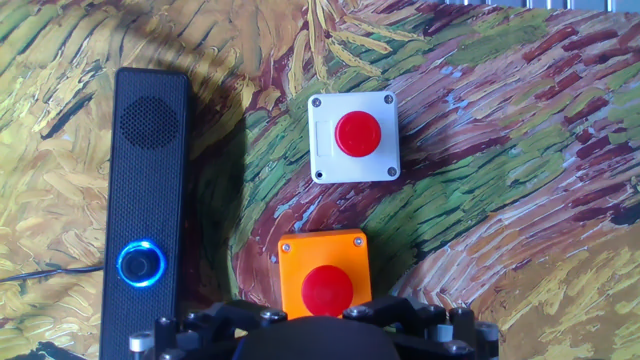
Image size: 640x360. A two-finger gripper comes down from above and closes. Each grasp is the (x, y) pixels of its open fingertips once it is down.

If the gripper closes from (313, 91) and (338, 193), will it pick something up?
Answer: Yes

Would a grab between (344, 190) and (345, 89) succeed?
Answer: Yes

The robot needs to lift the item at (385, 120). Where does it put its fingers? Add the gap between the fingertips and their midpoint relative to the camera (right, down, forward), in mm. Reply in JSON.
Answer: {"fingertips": [[298, 141], [404, 139]], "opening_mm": 90, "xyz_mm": [24, -30, 384]}

